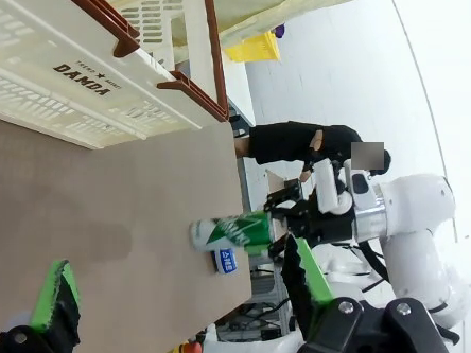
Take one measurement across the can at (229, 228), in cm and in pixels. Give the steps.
Real span ≈ 4.9 cm
Opposite edges: (228, 218), (232, 247)
Apparent span = √((232 - 228)² + (247 - 218)²) = 29 px
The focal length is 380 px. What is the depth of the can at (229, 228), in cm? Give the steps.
Depth = focal length · real span / apparent span = 380 · 4.9 / 29 = 64.2 cm
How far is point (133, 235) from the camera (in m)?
0.608
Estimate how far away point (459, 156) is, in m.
3.718
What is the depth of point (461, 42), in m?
3.763
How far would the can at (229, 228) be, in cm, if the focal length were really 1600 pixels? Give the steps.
Depth = focal length · real span / apparent span = 1600 · 4.9 / 29 = 270.3 cm
